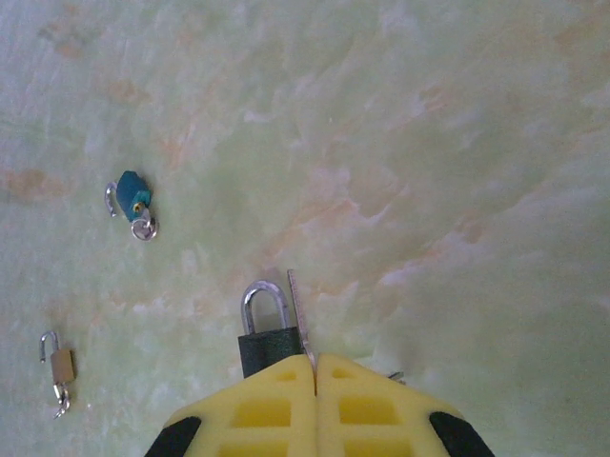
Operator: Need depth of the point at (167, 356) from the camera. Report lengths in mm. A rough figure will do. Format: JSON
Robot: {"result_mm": 218}
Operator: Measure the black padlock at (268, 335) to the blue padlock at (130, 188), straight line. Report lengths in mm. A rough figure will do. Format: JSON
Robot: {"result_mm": 141}
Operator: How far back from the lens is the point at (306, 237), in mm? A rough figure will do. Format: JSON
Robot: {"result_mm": 164}
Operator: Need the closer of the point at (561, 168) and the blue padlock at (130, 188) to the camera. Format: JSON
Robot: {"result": "point at (561, 168)"}
